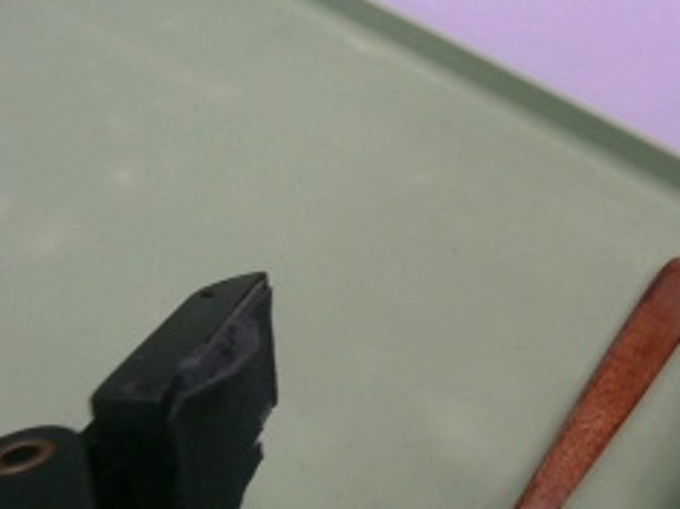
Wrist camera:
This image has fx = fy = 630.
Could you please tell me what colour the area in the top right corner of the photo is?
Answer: Light purple
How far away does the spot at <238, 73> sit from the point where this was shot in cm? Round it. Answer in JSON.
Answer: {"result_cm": 25}
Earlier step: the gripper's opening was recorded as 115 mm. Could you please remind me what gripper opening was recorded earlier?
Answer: The gripper opening was recorded as 115 mm.
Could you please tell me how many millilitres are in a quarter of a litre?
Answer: 250 millilitres
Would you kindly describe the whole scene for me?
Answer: A dark gripper finger reaches in from the lower left over a pale green surface. A long reddish-brown wooden item lies on the right, running out of the photo. The green surface ends at a darker edge near the top right, with a light purple area beyond it.
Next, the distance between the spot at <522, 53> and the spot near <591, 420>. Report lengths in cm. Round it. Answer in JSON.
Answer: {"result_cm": 15}
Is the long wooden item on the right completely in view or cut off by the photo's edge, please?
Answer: Cut off by the edge
